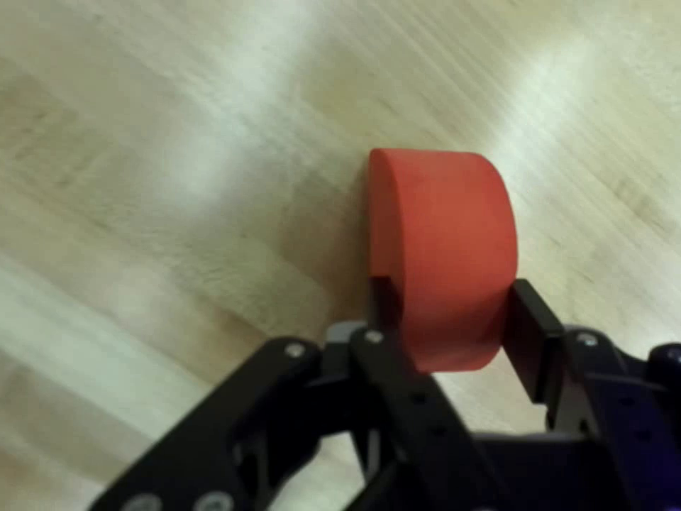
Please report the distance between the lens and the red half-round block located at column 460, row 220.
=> 157 millimeters.
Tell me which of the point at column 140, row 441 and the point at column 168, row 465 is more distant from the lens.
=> The point at column 140, row 441.
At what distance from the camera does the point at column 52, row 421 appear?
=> 188 millimeters.
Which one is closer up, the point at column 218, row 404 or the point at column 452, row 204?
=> The point at column 218, row 404.
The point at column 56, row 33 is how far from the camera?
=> 181 millimeters.
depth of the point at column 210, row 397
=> 101 millimeters.
